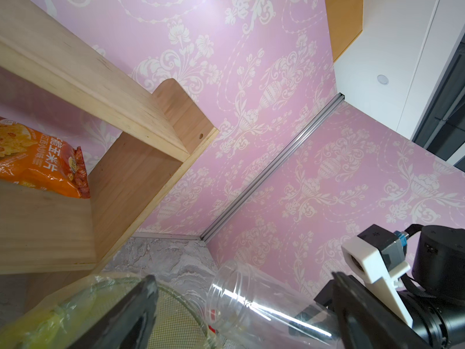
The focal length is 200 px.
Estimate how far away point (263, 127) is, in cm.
77.5
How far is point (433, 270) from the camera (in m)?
0.217
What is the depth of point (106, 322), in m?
0.065
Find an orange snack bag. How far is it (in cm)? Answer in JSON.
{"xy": [16, 154], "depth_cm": 27.7}
